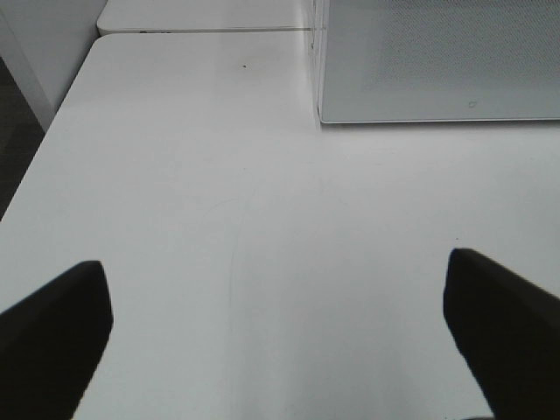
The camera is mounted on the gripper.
the surface at 161,370 camera depth (cm) = 35.4
the surface at 538,201 range from camera (cm) = 46.1
depth separation the surface at 295,210 to the surface at 444,130 (cm) = 7.7
the surface at 204,171 distance from lens (cm) = 50.3
more remote of the surface at 491,60 and the surface at 136,317 = surface at 491,60
